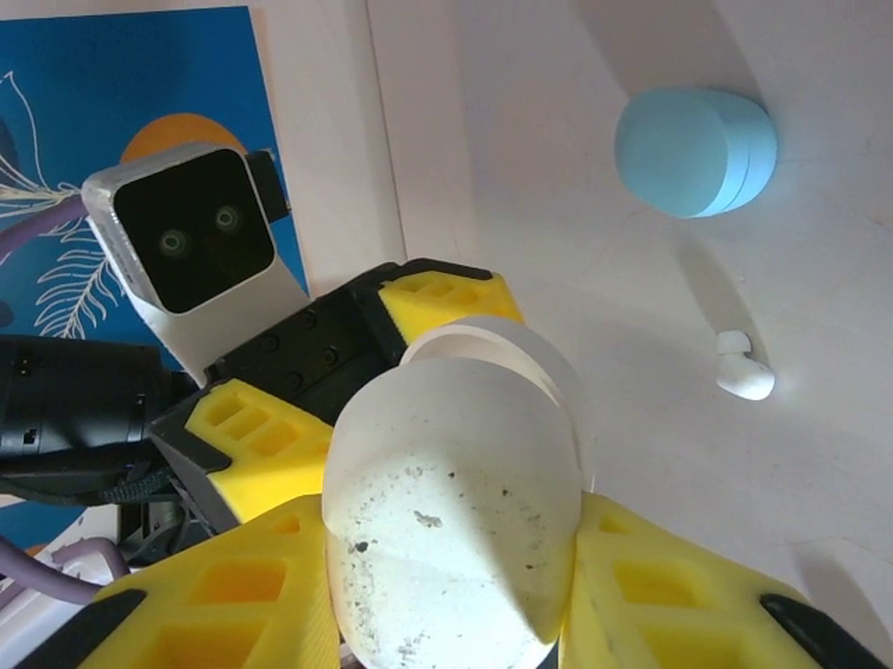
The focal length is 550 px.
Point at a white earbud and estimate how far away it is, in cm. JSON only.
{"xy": [745, 377], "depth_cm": 19.6}
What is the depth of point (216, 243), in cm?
16.8
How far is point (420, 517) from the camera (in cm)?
6.9
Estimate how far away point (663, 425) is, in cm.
26.9
